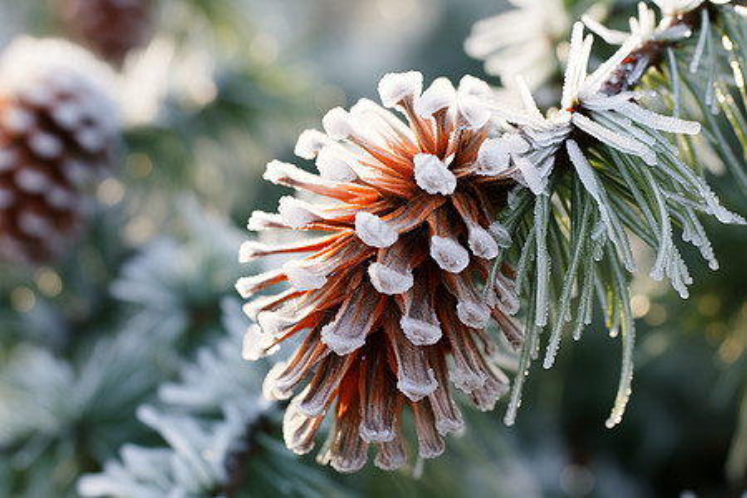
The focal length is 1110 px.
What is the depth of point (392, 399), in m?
0.20
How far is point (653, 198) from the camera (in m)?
0.18
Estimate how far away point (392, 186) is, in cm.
19.3
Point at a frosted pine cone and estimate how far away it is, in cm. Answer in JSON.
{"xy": [387, 274], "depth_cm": 18.3}
